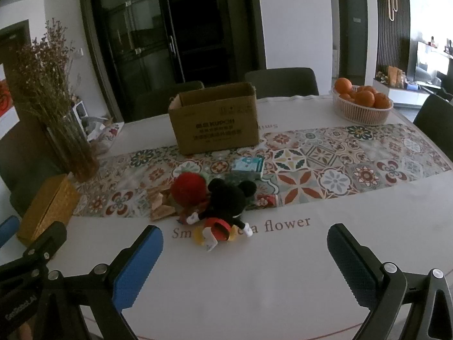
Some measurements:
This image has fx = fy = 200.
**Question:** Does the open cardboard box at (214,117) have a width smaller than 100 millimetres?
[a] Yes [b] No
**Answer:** b

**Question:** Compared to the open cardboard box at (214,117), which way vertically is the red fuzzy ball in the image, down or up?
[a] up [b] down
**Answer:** b

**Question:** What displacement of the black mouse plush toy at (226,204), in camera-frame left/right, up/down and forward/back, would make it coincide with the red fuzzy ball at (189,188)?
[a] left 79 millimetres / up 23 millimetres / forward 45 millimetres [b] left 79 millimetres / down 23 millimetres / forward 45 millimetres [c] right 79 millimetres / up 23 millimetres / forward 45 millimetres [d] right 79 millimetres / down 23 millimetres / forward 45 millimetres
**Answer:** a

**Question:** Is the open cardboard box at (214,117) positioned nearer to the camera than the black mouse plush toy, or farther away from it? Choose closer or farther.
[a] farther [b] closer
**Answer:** a

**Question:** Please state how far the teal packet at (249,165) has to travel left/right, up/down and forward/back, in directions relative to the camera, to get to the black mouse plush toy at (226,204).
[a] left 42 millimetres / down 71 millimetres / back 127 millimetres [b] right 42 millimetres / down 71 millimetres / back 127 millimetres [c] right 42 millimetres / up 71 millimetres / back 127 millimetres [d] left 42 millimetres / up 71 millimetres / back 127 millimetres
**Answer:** a

